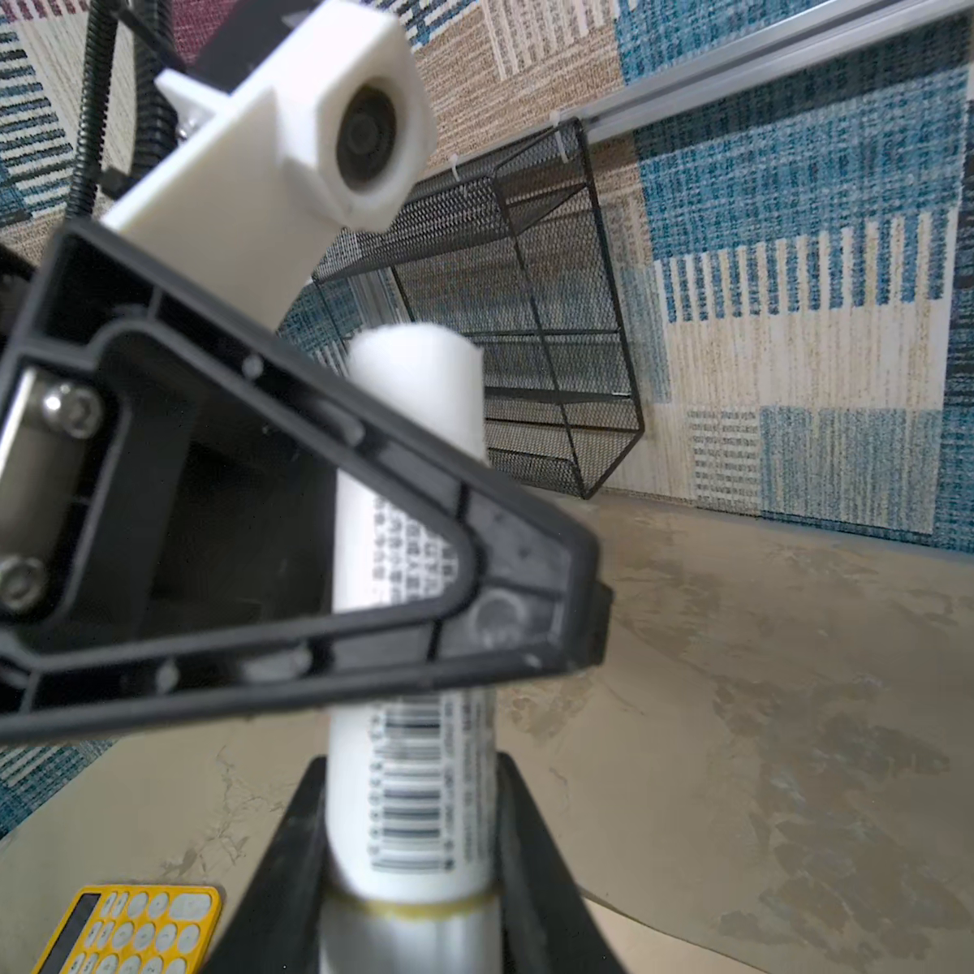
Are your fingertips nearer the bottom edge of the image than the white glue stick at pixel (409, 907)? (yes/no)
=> no
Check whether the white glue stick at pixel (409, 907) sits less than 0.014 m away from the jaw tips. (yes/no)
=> no
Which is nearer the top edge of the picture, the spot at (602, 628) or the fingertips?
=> the spot at (602, 628)
